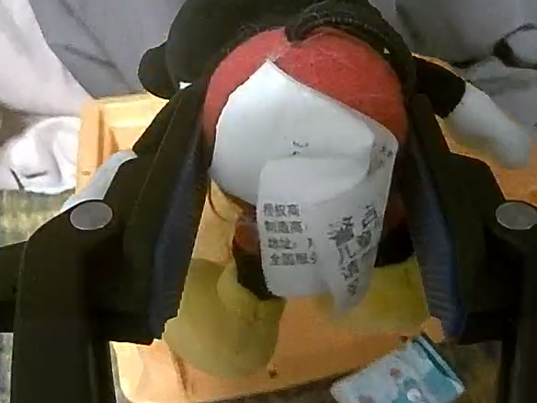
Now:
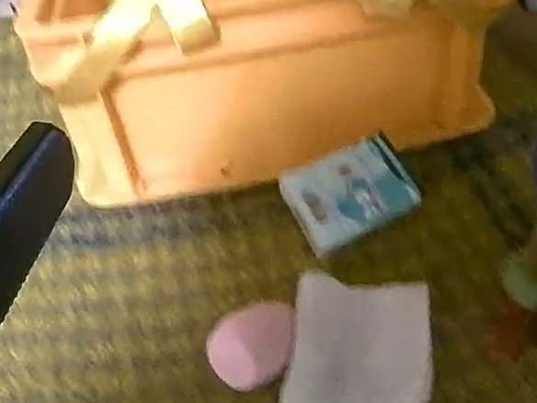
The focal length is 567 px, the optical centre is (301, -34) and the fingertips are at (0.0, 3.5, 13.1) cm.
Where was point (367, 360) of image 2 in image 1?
out of view
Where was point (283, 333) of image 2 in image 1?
out of view
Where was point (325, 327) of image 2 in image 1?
out of view
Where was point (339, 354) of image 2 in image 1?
out of view
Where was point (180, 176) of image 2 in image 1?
[228, 376]
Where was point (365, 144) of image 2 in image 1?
[411, 347]
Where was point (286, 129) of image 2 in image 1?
[333, 333]
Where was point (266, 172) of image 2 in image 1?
[313, 372]
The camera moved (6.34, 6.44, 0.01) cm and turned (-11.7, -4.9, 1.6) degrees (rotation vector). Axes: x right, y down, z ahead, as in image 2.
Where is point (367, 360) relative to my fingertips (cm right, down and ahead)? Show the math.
In image 1: out of view, so can't triangulate
Depth: about 22.9 cm
Right of the camera: about 3.2 cm
Down from the camera: about 19.5 cm
From the fingertips = (right, down, depth) - fingertips = (3.2, 19.5, 22.9) - (0.0, 3.5, 13.1) = (3.2, 16.0, 9.8) cm
Would the fingertips close on that exact spot? no
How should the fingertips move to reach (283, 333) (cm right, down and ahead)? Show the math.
In image 1: out of view, so can't triangulate
Depth: about 23.2 cm
Right of the camera: about -0.9 cm
Down from the camera: about 17.7 cm
From the fingertips = (right, down, depth) - fingertips = (-0.9, 17.7, 23.2) - (0.0, 3.5, 13.1) = (-0.9, 14.2, 10.1) cm
Would the fingertips close on that exact spot? no
